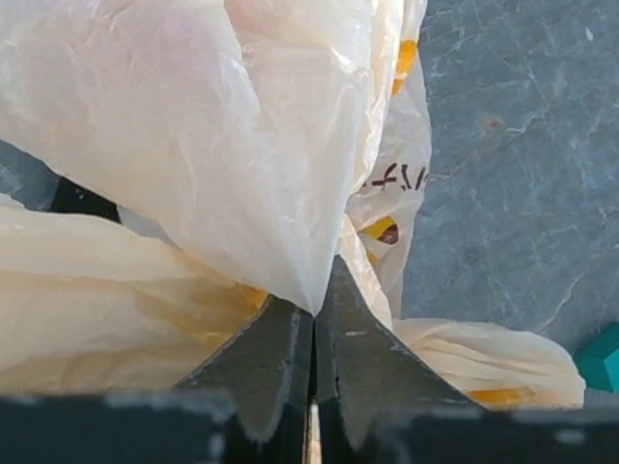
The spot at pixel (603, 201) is 0 centimetres above the floor.
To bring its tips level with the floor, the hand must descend 21 centimetres.
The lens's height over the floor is 34 centimetres.
